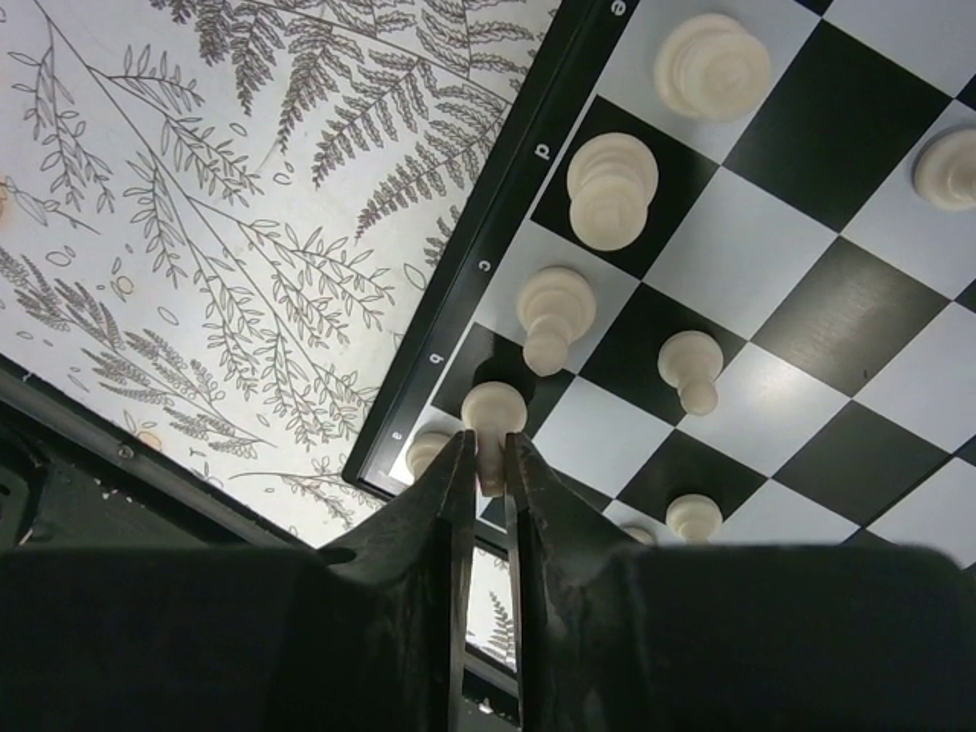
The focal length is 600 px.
If a hand at the photo's centre reaches for the white pawn at pixel (690, 359), does it go right or left?
[A] left
[B] right
Answer: [B]
Suppose a half-photo thumbnail must exclude the part of the chessboard at pixel (790, 244). Which half, left or right, should it show?
[A] left
[B] right
Answer: [A]
If a grasp were aimed at the exact centre of this view, on which side of the chessboard at pixel (790, 244) would the gripper close, right or left?
[A] right
[B] left
Answer: [B]
If this image were displayed normally, would the white pawn at pixel (690, 359) show up on the right or left half?
[A] left
[B] right
Answer: [B]
